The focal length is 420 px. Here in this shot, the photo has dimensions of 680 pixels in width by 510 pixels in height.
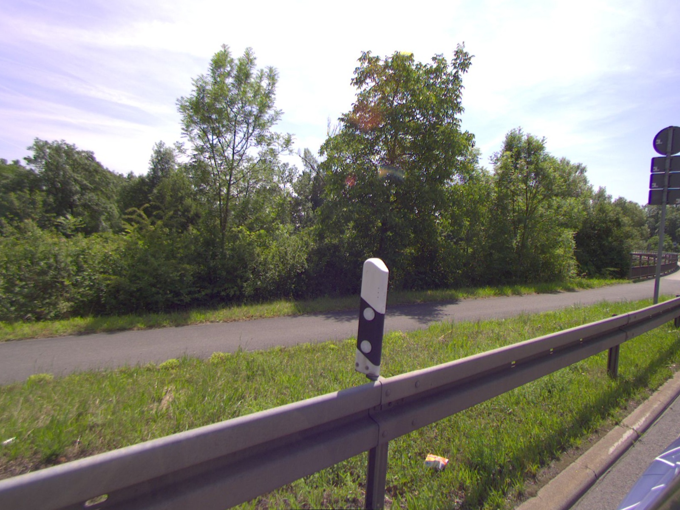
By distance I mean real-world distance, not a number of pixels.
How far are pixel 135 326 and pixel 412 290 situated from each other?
8.13 metres

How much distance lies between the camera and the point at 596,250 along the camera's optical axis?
48288 millimetres

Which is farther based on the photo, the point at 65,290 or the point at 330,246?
the point at 330,246

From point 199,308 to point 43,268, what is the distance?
3.54m

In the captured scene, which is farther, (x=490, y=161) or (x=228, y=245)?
(x=490, y=161)

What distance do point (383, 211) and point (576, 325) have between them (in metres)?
5.00

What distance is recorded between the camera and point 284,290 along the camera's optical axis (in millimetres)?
11168

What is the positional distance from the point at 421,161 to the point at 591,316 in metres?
6.43

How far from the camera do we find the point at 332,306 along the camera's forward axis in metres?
9.53

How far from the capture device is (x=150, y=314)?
797cm

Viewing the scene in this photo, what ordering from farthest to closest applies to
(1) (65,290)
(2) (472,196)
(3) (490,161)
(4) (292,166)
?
(4) (292,166)
(3) (490,161)
(2) (472,196)
(1) (65,290)

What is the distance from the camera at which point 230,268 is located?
32.8 feet

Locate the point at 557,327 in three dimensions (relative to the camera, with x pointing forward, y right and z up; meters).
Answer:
(7.52, 3.82, -1.21)

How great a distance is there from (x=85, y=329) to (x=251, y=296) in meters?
3.75

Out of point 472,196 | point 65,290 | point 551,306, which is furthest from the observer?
point 472,196

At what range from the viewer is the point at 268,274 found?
34.2 feet

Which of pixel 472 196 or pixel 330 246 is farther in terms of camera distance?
pixel 472 196

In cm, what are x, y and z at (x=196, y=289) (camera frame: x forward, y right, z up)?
(952, -327, -76)

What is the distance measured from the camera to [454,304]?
10.5 meters

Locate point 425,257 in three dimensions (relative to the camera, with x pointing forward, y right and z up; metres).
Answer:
(14.28, 2.89, -0.07)

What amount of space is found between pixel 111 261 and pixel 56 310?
158 centimetres

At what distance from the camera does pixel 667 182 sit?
911cm

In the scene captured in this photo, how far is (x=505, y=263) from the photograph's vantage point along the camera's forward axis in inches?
578
